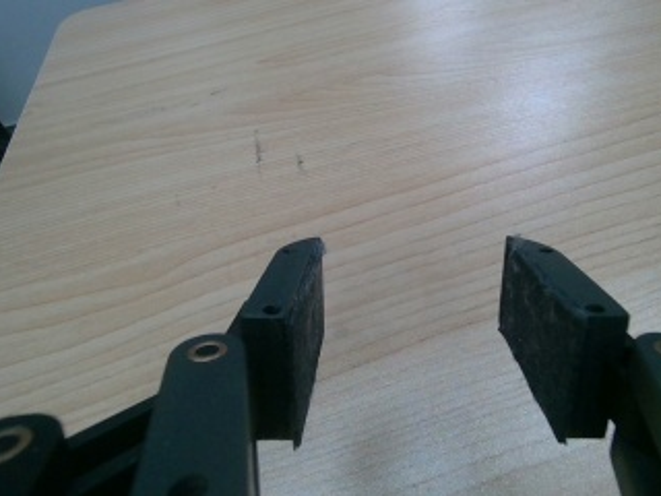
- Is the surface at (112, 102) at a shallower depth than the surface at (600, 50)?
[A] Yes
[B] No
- [B]
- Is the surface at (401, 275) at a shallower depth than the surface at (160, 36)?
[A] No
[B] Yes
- [B]
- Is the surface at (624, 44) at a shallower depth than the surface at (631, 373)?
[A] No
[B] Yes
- [A]
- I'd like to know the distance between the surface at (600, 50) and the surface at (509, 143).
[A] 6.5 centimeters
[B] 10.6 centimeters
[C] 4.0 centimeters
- [B]
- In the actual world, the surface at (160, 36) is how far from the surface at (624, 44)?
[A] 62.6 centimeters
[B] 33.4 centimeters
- [B]
